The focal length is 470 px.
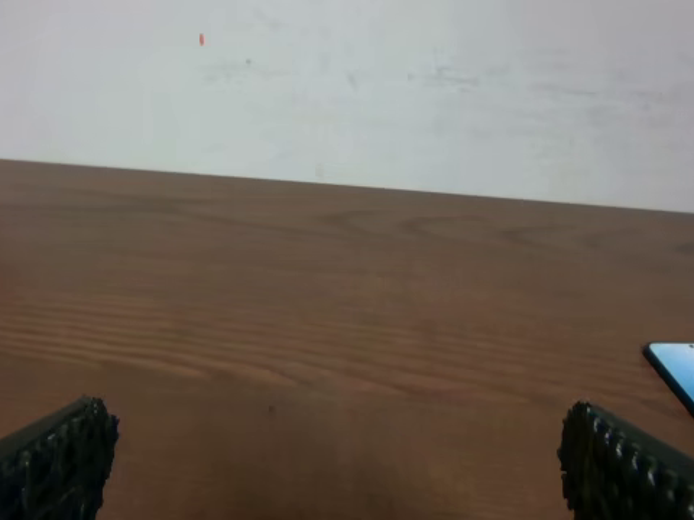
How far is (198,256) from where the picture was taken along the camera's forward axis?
0.446m

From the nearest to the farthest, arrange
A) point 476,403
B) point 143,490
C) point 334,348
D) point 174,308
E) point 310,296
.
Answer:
point 143,490 < point 476,403 < point 334,348 < point 174,308 < point 310,296

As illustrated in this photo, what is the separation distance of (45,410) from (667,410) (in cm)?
40.7

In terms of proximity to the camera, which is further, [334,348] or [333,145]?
[333,145]

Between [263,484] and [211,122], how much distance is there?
0.454 meters

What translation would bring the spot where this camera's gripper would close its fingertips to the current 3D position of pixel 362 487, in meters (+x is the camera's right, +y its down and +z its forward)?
(0.010, 0.091, 0.162)

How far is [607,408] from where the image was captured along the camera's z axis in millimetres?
319

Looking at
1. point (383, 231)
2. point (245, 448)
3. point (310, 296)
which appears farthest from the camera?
point (383, 231)

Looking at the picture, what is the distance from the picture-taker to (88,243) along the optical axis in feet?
1.484

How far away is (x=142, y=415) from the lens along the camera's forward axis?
0.939ft

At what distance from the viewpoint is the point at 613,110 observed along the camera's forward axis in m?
0.552

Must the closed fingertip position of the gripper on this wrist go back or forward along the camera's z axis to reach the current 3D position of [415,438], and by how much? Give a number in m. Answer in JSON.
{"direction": "forward", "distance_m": 0.192}

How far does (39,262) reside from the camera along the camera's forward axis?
418 millimetres

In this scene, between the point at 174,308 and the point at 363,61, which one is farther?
the point at 363,61

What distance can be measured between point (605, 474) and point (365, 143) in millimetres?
536

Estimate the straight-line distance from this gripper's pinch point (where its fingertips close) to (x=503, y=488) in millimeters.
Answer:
212

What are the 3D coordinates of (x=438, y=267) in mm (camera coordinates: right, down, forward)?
(89, 8, 457)

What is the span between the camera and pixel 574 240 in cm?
52.4

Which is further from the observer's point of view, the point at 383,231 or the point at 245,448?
the point at 383,231

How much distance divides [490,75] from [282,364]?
16.17 inches

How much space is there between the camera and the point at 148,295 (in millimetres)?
390

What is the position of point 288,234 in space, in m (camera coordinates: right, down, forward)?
(-0.061, -0.027, 0.493)

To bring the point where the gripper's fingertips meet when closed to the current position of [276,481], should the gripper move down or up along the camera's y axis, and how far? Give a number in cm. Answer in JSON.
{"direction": "down", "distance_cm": 8.8}

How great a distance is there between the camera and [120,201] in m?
0.533

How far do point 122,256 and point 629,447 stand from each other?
1.457 ft

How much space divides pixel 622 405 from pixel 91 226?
49.8 cm

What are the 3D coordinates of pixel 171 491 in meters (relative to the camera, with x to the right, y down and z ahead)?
(-0.093, 0.123, 0.247)
